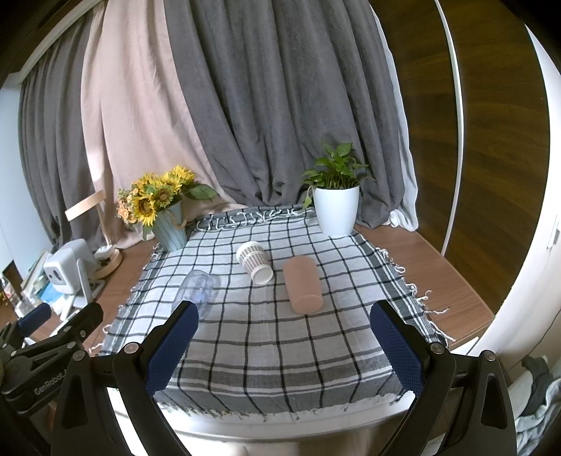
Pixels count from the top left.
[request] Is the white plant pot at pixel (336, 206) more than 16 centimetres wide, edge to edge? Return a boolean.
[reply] False
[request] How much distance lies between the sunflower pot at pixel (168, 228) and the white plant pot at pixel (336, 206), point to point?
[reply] 53.0 centimetres.
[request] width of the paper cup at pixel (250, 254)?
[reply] 5.9 centimetres.
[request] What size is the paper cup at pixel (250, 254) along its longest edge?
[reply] 11.1 centimetres.
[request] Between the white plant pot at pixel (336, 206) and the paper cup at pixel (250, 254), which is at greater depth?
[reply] The white plant pot.
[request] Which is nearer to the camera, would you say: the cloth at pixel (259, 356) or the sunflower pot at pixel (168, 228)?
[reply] The cloth.
